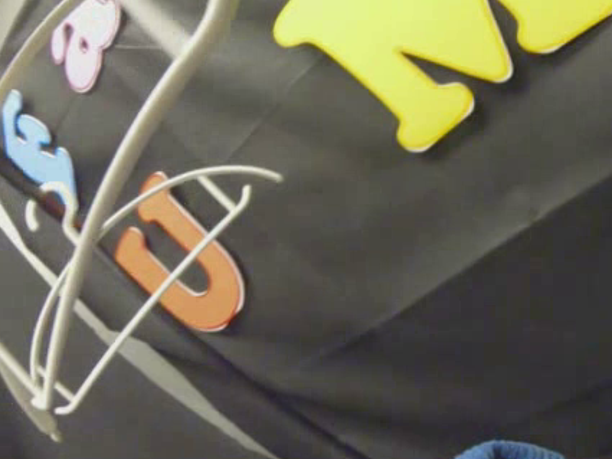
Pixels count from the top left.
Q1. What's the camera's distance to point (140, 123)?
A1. ~5.1 in

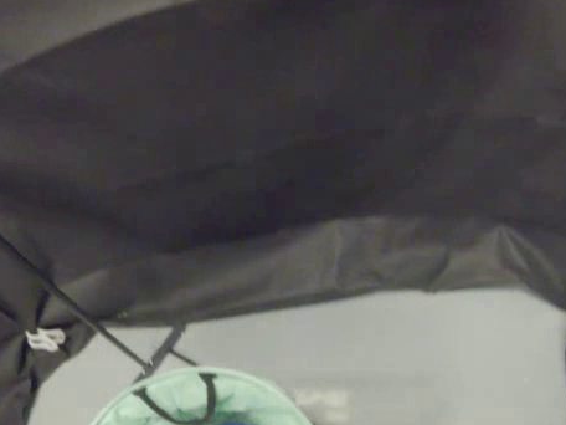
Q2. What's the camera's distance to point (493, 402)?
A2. ~24.0 in

